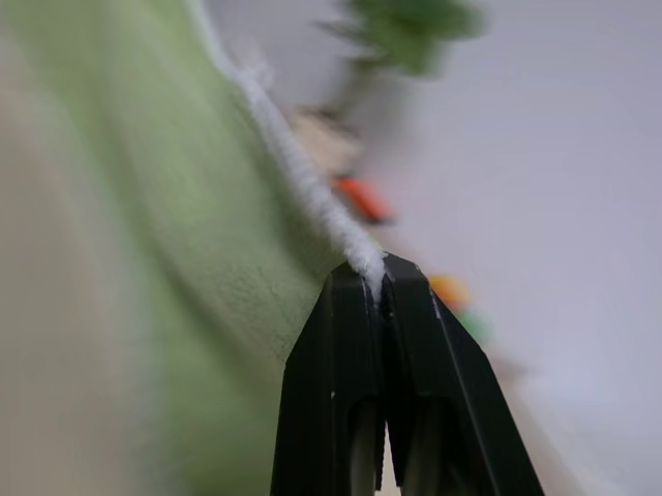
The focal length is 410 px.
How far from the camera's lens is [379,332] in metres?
0.073

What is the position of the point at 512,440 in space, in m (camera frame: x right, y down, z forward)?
(0.027, 0.027, 0.058)

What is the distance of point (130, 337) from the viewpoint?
17.6 cm

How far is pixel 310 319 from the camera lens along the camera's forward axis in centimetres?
7.4

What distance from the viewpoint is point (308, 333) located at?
7.0cm

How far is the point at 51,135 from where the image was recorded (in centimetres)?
25.0

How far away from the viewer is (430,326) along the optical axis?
6.7cm

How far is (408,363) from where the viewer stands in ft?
0.205

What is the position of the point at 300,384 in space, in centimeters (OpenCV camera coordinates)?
(-0.4, 2.1, 6.3)

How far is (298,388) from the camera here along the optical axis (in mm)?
63

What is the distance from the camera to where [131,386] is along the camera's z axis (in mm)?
167

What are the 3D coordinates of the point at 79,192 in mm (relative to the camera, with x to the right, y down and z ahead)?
(-135, -31, 223)
